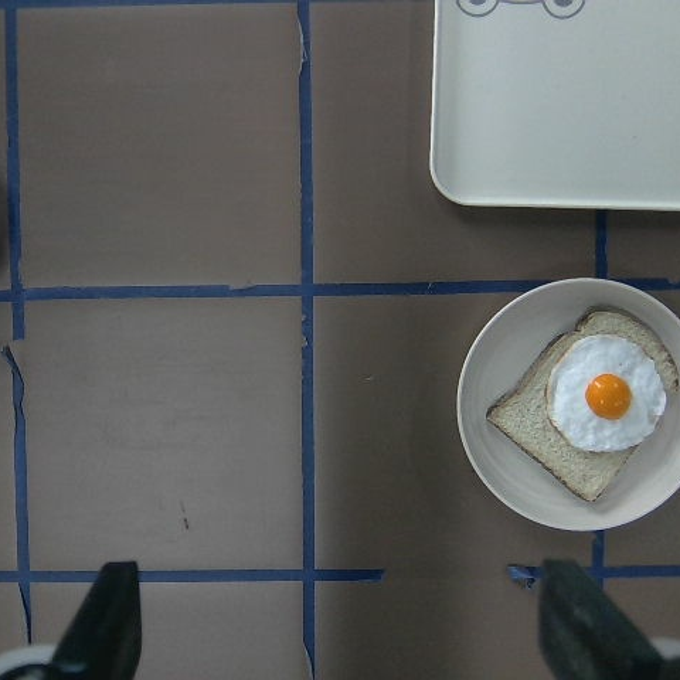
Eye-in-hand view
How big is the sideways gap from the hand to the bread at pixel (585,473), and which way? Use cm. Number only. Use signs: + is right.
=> +22.4
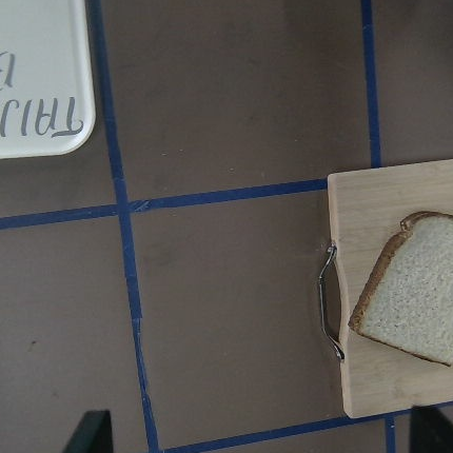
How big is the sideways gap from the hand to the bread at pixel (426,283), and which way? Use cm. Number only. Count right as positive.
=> +17.6
